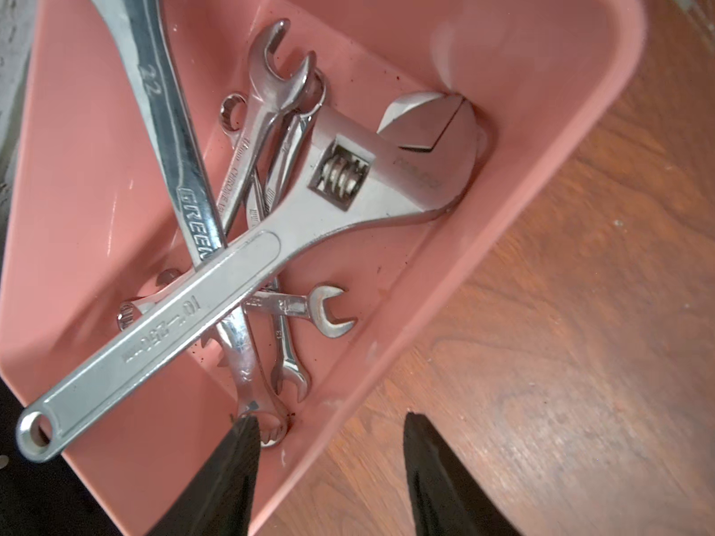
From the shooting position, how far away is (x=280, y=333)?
18.4 cm

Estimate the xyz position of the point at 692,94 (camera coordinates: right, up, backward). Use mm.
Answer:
(121, 59, -117)

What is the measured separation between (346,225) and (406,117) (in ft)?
0.166

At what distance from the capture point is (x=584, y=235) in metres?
0.135

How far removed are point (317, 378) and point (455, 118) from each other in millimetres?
150

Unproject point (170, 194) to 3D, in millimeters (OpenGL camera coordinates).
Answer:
(-82, 30, -127)

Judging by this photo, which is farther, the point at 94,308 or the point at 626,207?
the point at 94,308

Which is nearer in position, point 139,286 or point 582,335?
point 582,335

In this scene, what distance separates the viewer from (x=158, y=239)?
0.629 feet

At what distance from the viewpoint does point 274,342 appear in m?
0.186

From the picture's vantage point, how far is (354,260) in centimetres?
16.5

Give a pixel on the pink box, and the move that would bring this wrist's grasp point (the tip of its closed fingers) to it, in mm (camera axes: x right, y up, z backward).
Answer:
(72, 185), offset (-135, 88, -43)

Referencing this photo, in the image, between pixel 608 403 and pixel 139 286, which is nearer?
pixel 608 403

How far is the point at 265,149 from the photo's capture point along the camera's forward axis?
0.161m

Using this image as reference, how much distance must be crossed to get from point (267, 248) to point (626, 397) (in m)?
0.168

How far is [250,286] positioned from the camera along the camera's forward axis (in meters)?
0.134

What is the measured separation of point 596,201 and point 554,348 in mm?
62

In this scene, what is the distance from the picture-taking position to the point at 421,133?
125 mm
